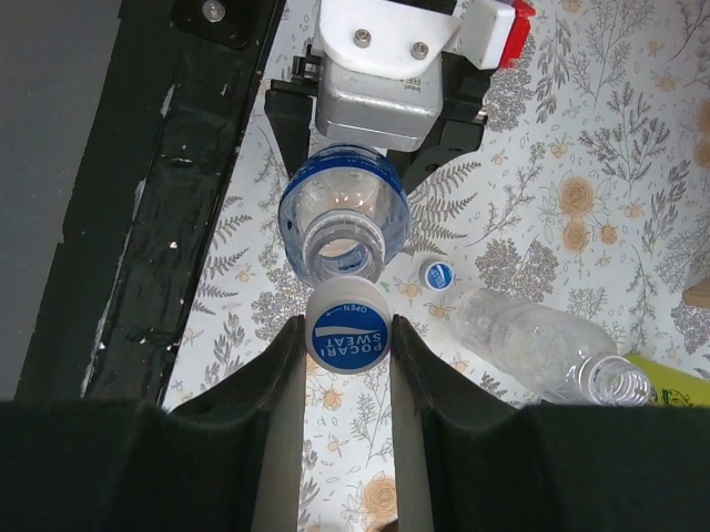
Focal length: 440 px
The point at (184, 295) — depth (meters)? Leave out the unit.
0.404

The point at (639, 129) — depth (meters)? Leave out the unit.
0.455

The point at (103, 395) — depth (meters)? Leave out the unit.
0.399

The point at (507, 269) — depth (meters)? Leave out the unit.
0.444

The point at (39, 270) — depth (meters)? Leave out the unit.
0.382

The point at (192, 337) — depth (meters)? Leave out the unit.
0.404

